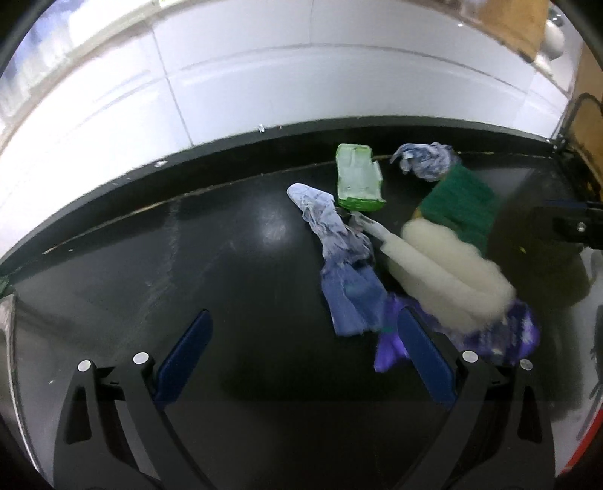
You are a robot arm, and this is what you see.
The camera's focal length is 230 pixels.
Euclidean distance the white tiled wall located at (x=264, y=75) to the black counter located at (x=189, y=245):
150mm
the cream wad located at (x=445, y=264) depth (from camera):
112mm
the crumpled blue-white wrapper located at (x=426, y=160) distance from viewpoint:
181mm
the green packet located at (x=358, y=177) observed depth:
179mm
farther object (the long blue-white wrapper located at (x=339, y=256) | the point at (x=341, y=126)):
The point at (x=341, y=126)
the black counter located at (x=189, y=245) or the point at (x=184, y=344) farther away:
The black counter located at (x=189, y=245)
